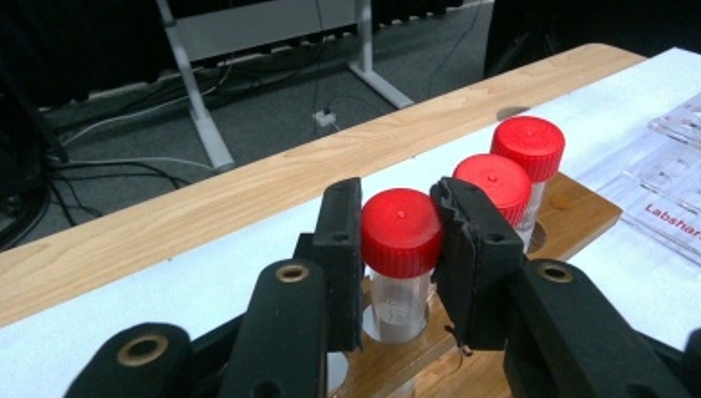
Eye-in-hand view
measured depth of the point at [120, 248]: 0.299 m.
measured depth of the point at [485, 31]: 2.156 m.
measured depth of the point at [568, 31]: 1.265 m.
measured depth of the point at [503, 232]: 0.073 m.
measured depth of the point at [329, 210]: 0.088 m.
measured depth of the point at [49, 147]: 1.324 m.
